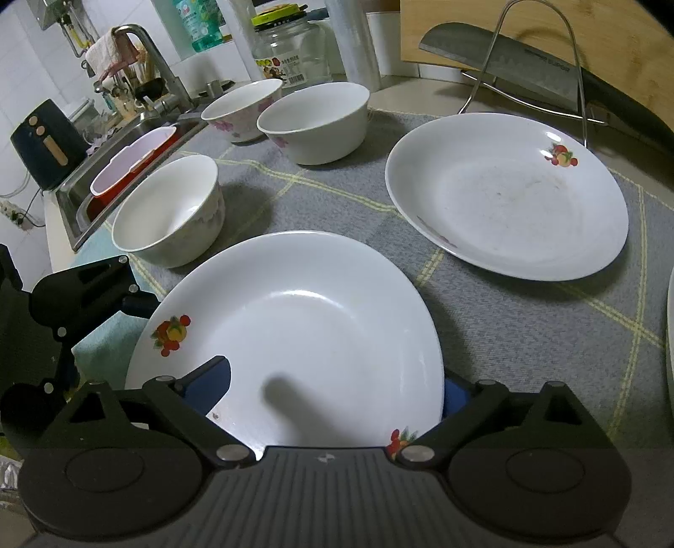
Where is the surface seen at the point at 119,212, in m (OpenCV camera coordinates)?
(-0.189, -0.069, 0.235)

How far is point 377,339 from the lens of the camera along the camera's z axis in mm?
155

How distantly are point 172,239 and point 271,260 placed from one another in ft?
0.264

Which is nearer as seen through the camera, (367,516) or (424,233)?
(367,516)

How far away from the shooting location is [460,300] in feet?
0.552

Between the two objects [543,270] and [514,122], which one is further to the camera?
[514,122]

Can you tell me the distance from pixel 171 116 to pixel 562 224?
0.743 metres

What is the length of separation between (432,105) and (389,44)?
144 mm

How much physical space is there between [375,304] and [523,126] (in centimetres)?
21.1

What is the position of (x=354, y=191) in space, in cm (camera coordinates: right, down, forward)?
(2.3, -7.7, 24.4)

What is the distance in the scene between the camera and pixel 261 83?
1.150ft

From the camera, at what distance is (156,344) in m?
0.175

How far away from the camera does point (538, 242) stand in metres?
0.169

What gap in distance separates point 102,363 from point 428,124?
0.343 m

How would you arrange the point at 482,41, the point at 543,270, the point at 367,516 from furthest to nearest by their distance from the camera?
the point at 482,41 > the point at 543,270 > the point at 367,516

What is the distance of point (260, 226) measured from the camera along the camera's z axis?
24.8cm

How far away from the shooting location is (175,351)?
181mm

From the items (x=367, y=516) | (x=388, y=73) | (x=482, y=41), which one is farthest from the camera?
(x=388, y=73)

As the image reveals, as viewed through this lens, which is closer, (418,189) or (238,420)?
(238,420)

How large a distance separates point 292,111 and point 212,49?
0.506m

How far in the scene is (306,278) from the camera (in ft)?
0.595

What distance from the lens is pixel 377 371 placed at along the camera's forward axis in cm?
14.8

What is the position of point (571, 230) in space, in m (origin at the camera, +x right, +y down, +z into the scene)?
(0.167, -0.039, 0.163)
